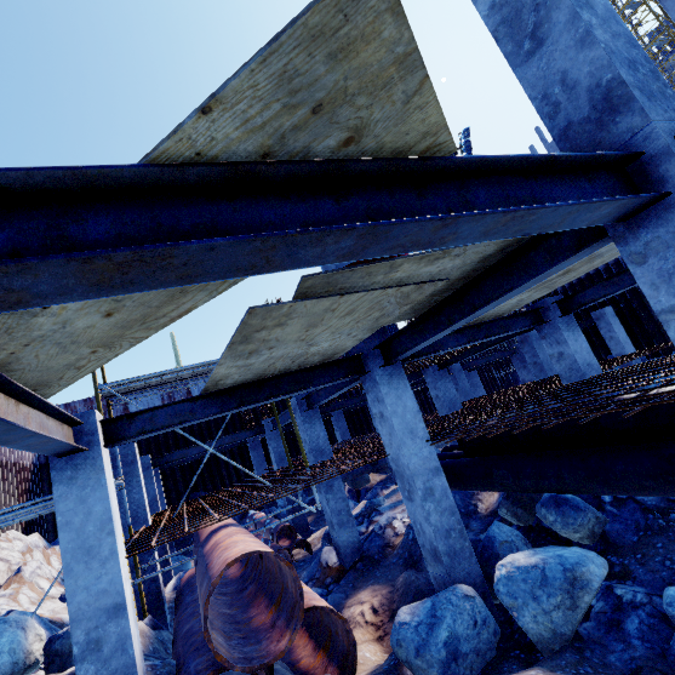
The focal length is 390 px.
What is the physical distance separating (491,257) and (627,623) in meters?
4.67

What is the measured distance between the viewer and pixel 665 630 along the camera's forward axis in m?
4.67

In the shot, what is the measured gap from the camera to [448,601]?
596 cm

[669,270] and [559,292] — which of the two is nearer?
[669,270]

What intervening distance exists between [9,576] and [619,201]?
19274 mm

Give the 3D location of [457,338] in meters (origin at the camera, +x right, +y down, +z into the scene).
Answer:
(2.53, 0.01, 8.37)

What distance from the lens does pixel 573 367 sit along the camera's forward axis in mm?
9119

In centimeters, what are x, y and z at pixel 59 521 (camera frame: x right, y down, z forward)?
(-349, 230, 479)

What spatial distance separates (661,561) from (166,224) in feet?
25.0

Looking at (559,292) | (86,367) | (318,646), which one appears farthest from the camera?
(559,292)

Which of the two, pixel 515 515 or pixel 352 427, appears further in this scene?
pixel 352 427

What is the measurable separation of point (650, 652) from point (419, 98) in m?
6.15

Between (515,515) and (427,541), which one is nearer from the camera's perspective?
(427,541)

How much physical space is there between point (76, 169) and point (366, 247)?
1249 millimetres

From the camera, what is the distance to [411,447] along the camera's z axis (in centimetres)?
685

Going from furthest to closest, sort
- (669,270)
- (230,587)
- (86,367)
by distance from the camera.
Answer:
(230,587) > (86,367) > (669,270)

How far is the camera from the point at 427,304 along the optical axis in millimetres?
5572

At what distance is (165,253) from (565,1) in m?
3.83

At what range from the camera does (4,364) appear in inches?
105

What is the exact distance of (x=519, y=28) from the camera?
136 inches

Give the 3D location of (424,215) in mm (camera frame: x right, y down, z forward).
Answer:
(466, -664, 2092)

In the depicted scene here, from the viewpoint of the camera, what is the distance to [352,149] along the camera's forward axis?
178 centimetres

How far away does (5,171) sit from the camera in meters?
1.25
